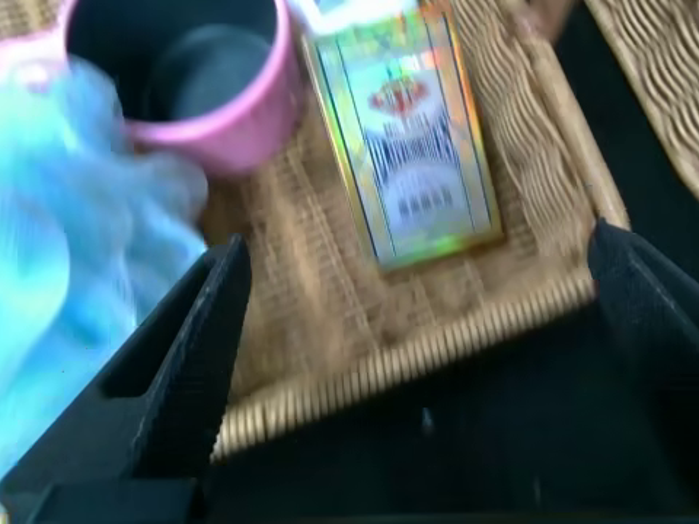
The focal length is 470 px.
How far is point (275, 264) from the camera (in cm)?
21.6
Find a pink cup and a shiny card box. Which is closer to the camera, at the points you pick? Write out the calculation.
Pink cup: at (194, 56), depth ~ 22.5 cm
Shiny card box: at (385, 66), depth ~ 18.5 cm
Depths: 18.5 < 22.5
Answer: shiny card box
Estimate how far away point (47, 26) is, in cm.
24.3
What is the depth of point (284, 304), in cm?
21.3
